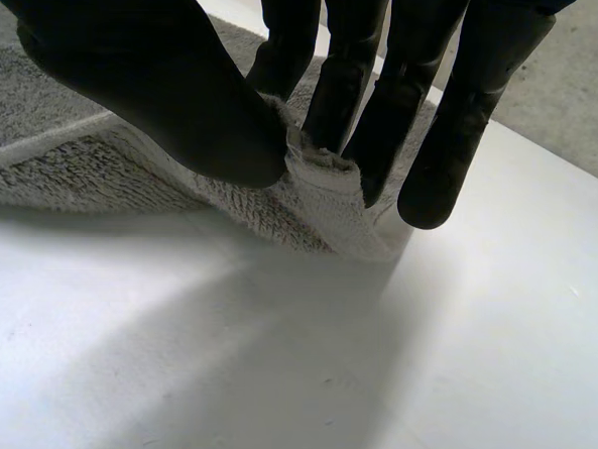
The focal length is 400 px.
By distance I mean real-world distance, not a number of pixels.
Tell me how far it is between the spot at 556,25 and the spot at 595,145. About 166 mm apart.
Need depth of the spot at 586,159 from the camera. About 535 mm from the camera.
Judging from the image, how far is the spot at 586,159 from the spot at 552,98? Around 96 mm, point to point.
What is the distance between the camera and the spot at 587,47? Close to 497 mm.
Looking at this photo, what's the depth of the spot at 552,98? It's 536 mm away.
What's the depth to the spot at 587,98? 513 mm, roughly.
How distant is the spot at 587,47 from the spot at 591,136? My estimate is 113 mm.
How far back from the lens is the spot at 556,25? About 508 mm from the camera.
